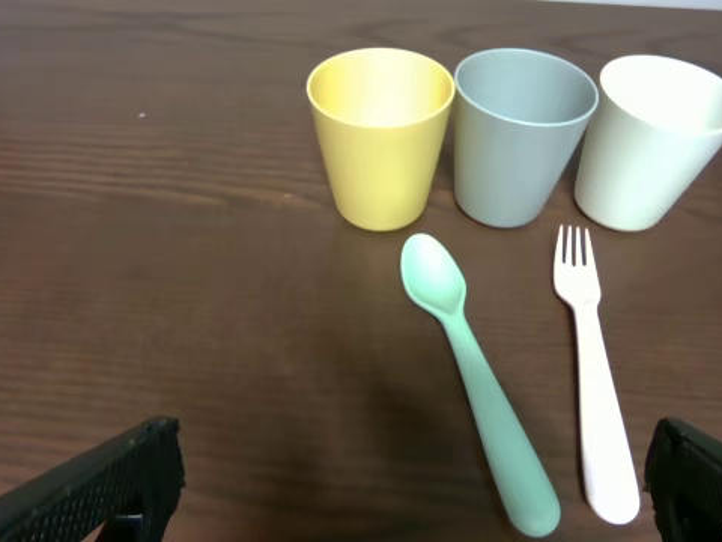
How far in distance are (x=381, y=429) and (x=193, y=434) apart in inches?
3.25

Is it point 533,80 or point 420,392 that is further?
point 533,80

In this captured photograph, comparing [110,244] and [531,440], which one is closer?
[531,440]

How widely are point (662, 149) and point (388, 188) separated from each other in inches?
5.63

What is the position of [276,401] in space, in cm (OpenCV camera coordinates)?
(-3.9, 6.0, 23.0)

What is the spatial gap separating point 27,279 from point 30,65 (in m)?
0.248

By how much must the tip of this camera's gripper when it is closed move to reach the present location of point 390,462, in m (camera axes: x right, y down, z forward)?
(0.005, 0.049, 0.115)

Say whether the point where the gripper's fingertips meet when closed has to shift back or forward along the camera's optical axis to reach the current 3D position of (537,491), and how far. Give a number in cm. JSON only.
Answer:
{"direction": "forward", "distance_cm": 9.5}

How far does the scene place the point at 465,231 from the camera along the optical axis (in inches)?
11.70

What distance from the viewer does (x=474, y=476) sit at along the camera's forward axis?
204mm

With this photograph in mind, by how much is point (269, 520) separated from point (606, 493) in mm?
137

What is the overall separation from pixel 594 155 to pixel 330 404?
0.655 ft

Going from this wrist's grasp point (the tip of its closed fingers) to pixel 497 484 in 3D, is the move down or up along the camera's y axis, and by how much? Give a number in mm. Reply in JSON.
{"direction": "down", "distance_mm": 55}

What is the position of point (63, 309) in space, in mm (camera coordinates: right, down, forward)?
(-153, 20, 267)

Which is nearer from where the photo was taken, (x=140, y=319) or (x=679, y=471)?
(x=679, y=471)

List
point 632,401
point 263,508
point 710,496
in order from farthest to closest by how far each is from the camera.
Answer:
point 632,401
point 263,508
point 710,496

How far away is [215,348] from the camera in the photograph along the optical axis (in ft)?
0.816

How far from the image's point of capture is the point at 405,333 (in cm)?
25.1

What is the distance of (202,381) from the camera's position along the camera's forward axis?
0.779 ft

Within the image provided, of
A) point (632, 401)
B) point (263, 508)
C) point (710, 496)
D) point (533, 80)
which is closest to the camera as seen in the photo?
point (710, 496)

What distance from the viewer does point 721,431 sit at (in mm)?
211

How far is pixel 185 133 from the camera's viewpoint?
1.199 ft

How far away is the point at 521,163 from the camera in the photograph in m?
0.249

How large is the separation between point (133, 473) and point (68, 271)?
0.770 ft

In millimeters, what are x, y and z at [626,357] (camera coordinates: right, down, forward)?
(136, 44, 237)

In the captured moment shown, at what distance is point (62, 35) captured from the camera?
466 millimetres

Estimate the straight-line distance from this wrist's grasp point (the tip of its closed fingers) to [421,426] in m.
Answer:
0.131
